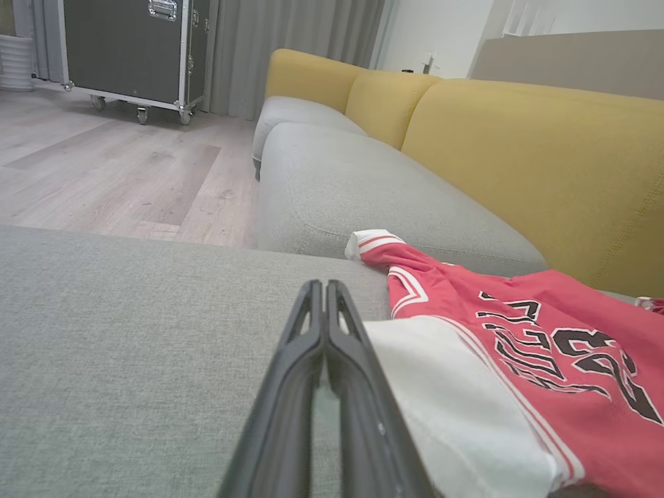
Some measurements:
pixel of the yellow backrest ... (570,160)
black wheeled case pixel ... (128,48)
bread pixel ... not in frame
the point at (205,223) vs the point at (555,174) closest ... the point at (555,174)
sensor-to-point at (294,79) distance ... 2.481 m
